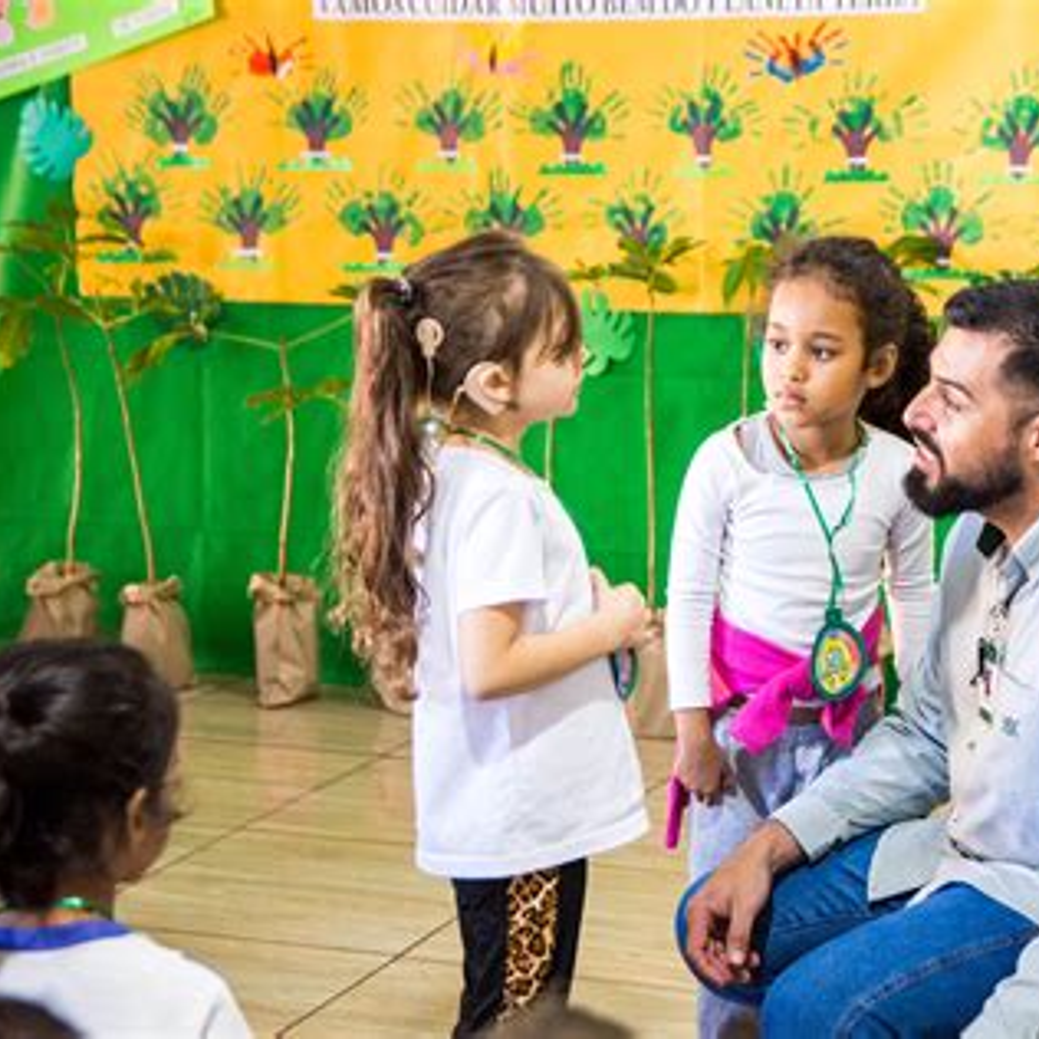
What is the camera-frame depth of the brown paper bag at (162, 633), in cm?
539.5
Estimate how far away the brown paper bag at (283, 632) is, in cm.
534.0
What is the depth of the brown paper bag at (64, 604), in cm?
548.8
